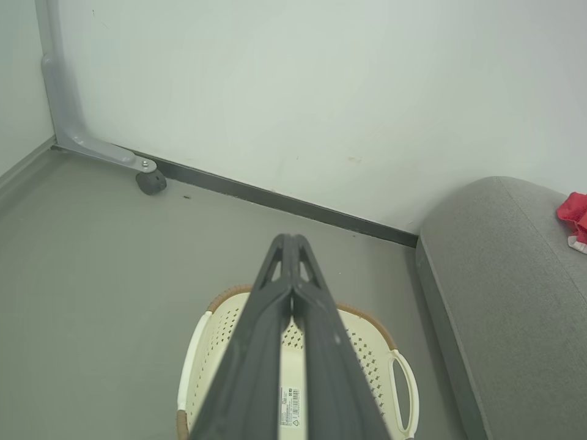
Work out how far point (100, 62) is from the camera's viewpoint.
56.3cm
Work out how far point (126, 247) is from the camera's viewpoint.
57.0cm
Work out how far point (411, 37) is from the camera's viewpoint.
52.6cm
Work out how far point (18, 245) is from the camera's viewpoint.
49.3cm
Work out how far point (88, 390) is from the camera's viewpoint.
39.2cm
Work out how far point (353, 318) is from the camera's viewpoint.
48.2cm
